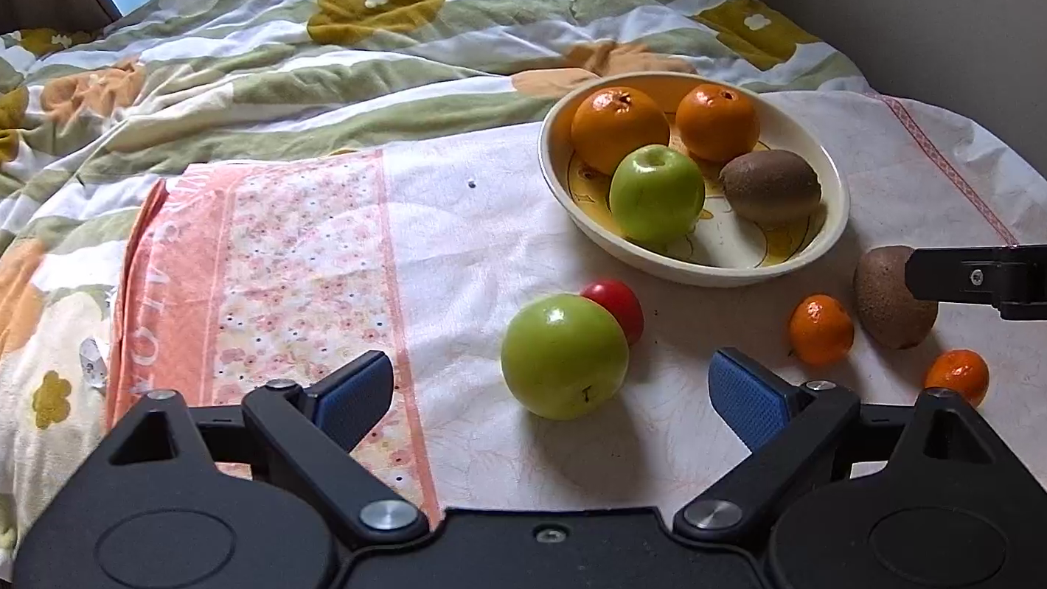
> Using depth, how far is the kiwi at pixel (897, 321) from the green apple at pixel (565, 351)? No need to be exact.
19 cm
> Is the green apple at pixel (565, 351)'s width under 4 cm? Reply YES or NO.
NO
